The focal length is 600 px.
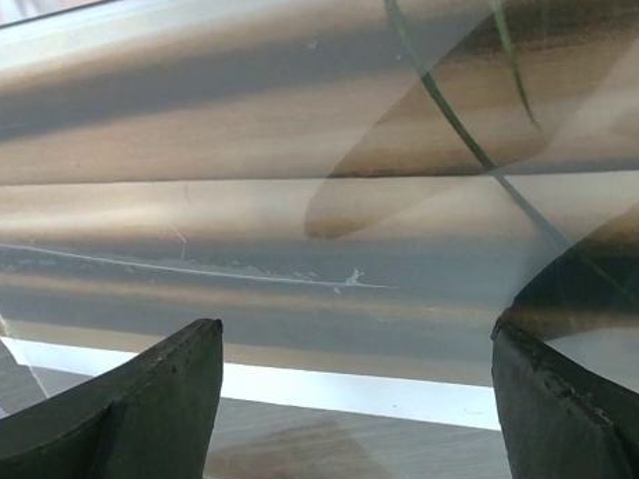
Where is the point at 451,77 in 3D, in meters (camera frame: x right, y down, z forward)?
(0.027, -0.032, 0.118)

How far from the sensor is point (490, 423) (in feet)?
0.544

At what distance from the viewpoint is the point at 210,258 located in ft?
0.586

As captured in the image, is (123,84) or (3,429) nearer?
(3,429)

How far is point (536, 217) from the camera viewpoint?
0.412 feet

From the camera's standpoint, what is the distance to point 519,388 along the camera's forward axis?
4.73 inches

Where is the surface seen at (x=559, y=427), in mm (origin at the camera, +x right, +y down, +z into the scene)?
(40, 31, 95)

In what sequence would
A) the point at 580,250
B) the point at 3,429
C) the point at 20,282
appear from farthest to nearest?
the point at 20,282, the point at 580,250, the point at 3,429

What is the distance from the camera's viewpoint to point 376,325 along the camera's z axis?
0.164 meters

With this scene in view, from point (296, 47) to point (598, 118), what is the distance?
6.4 cm

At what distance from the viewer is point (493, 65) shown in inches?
4.45

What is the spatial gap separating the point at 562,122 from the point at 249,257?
93mm

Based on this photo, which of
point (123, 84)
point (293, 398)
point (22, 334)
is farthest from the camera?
point (22, 334)

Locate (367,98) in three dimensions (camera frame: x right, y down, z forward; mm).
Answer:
(11, -30, 129)

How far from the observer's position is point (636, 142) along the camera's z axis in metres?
0.109

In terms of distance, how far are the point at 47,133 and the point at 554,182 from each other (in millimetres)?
141

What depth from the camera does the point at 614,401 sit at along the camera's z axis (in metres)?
0.088

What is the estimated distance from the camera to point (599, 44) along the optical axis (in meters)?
0.103

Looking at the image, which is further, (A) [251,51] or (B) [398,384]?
(B) [398,384]

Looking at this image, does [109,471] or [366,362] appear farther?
[366,362]

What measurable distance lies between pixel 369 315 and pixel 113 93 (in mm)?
89
